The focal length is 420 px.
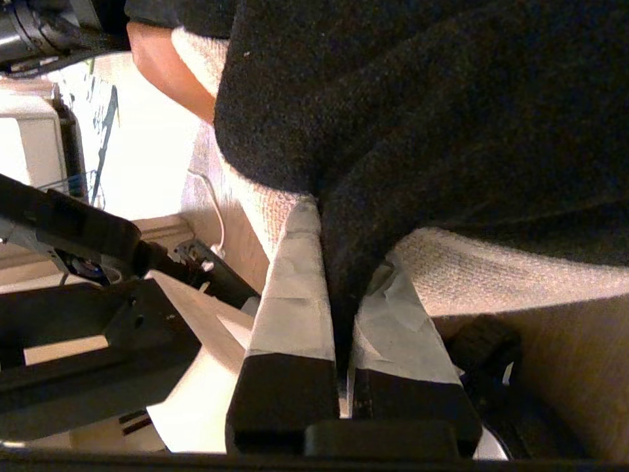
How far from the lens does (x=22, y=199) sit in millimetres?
494

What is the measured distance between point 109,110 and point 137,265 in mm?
2113

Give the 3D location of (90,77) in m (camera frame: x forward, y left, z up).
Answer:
(2.538, 1.386, 0.985)

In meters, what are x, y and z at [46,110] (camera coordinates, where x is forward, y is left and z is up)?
(2.847, 1.873, 0.879)

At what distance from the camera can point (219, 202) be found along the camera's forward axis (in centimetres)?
152.7

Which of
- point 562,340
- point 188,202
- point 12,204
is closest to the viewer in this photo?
point 12,204

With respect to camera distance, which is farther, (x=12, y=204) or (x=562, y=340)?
(x=562, y=340)

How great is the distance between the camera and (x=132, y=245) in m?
0.57

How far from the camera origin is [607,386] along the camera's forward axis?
0.58 meters

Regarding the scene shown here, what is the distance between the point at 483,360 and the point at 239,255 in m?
1.03

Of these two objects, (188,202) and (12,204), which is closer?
(12,204)

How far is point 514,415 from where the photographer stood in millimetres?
551

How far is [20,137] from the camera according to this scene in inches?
109.77

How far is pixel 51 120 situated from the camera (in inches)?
111.77

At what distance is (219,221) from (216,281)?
0.97 meters

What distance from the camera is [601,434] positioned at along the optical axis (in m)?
0.58

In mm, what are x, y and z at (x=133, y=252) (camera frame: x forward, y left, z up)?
(576, 251, -22)

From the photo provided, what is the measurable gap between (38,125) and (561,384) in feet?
10.82

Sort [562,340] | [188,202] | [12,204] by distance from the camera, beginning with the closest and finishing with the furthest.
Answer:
[12,204] < [562,340] < [188,202]

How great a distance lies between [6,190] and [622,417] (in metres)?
0.82

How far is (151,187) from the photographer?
6.639 ft

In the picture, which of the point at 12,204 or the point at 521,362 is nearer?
the point at 12,204

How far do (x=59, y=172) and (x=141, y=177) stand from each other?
4.335 feet
